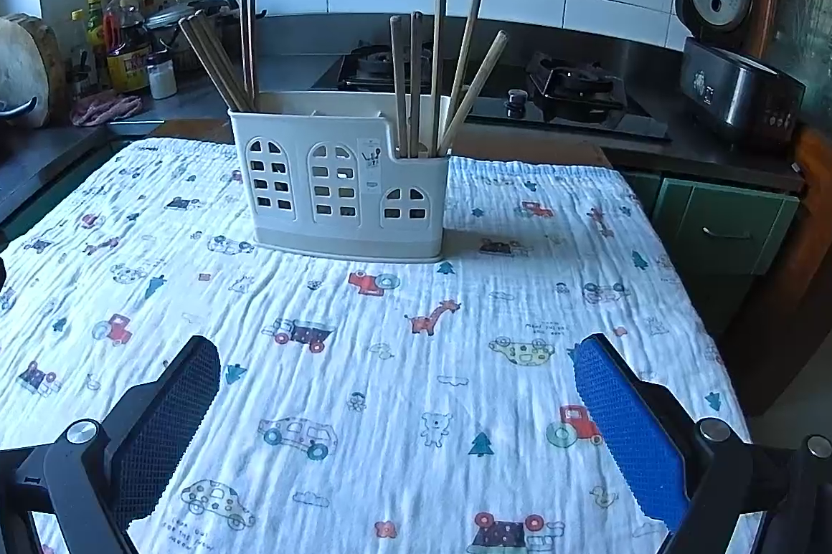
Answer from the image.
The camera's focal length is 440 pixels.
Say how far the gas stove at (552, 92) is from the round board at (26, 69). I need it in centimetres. 119.0
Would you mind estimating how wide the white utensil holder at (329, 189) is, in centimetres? 18.7
